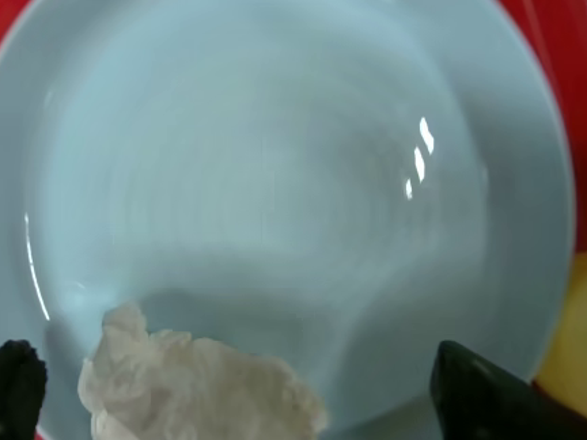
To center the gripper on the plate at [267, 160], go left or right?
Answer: right
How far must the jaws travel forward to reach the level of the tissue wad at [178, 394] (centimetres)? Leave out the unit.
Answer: 0.9
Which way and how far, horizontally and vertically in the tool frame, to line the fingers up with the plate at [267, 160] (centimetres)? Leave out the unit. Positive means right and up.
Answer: (1.0, 2.2)
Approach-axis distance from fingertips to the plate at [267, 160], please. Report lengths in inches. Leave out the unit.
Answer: 2.7
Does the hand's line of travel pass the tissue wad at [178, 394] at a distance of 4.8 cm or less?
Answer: Yes
